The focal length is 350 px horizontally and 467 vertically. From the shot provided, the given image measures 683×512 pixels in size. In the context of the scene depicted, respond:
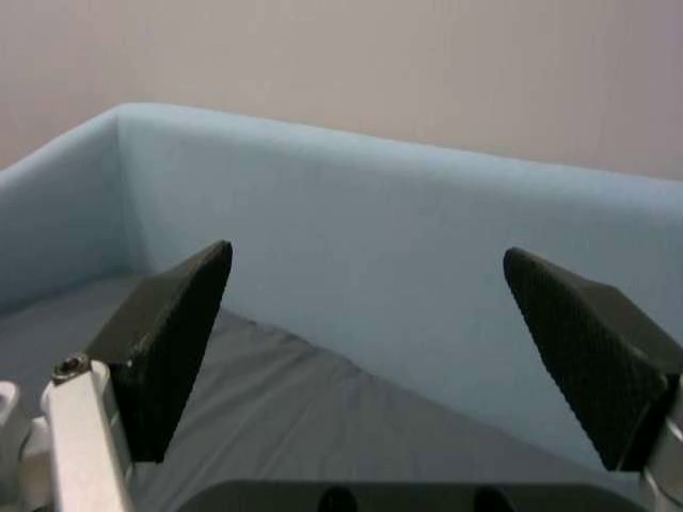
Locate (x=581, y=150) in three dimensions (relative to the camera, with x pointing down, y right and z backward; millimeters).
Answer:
(-156, 468, -649)

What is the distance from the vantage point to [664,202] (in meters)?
0.523

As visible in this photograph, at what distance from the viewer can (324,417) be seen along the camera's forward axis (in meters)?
0.661

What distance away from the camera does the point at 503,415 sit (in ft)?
2.166

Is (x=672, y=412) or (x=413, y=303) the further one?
(x=413, y=303)

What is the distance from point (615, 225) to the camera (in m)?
0.540

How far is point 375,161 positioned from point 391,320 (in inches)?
9.84

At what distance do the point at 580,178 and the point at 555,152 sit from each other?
108 millimetres

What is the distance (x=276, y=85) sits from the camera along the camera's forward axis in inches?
34.30

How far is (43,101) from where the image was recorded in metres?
1.252

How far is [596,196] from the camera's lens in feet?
1.819

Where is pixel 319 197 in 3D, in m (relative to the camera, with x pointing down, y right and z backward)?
(-0.100, -0.036, -0.750)

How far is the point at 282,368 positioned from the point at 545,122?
652 mm

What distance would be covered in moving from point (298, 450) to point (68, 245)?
747 mm

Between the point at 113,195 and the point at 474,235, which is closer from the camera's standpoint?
the point at 474,235

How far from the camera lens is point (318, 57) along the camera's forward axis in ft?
2.663

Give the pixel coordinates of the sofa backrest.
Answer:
(372, 236)

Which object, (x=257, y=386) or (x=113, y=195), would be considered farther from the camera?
(x=113, y=195)
